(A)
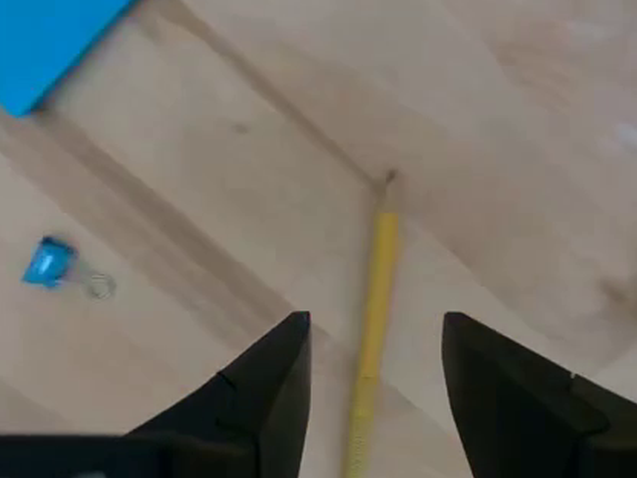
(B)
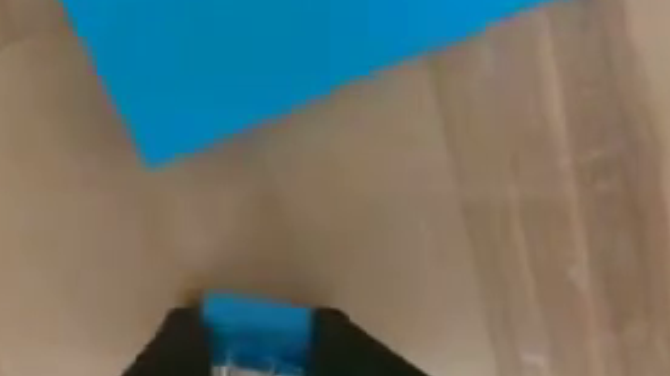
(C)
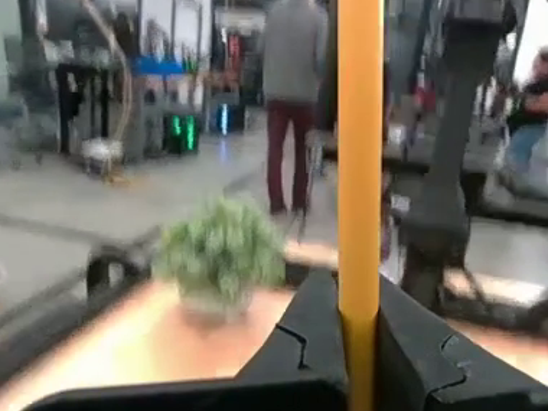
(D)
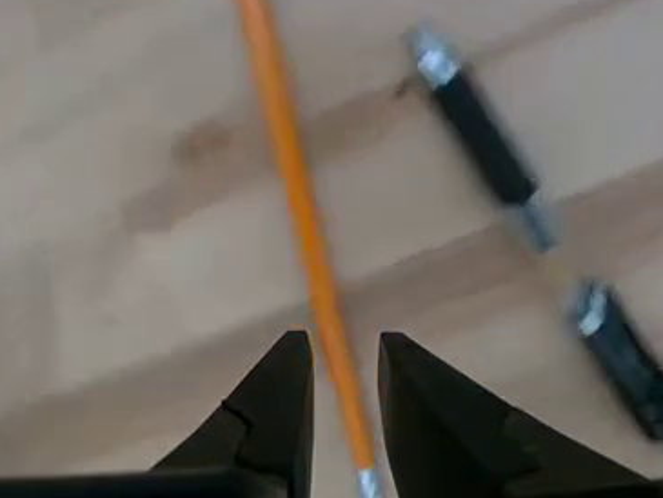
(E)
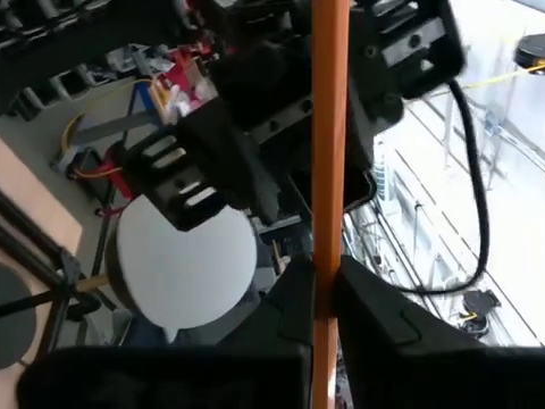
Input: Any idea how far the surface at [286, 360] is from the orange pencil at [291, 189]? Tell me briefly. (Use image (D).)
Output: Just about 8.1 centimeters.
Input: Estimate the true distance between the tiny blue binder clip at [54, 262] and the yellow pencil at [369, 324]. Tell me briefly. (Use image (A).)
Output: 10.3 centimeters
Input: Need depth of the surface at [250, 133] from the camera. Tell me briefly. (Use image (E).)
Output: 19.2 centimeters, roughly.
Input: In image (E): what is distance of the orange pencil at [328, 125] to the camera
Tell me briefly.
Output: I'd estimate 8.2 centimeters.
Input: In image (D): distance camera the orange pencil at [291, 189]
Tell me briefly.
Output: Close to 16.4 centimeters.
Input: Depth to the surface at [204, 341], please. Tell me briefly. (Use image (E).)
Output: Maybe 205.4 centimeters.
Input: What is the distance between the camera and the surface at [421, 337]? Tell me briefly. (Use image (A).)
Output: Roughly 16.5 centimeters from the viewpoint.
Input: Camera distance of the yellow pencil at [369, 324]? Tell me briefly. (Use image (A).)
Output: 16.2 centimeters from the camera.
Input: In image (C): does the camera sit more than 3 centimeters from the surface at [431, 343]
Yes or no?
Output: Yes.
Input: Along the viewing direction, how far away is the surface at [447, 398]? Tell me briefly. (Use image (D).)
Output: 7.8 centimeters, roughly.
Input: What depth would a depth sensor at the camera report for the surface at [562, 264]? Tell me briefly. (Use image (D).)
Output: 17.4 centimeters.
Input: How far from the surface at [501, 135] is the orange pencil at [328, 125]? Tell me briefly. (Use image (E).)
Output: I'd say 344.1 centimeters.
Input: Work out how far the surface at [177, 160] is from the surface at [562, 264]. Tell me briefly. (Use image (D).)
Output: Roughly 11.4 centimeters.
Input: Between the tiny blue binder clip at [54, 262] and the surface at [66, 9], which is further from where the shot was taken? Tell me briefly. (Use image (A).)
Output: The tiny blue binder clip at [54, 262] is more distant.
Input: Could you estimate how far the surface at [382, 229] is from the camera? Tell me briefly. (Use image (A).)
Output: Its depth is about 15.3 centimeters.
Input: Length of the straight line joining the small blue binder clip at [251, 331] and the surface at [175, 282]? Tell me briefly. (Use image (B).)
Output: That's roughly 1.2 centimeters.
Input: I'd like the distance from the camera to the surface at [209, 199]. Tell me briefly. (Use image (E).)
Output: The camera is 22.3 centimeters from the surface at [209, 199].
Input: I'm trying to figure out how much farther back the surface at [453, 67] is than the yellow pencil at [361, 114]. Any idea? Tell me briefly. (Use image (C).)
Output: By about 49.6 centimeters.
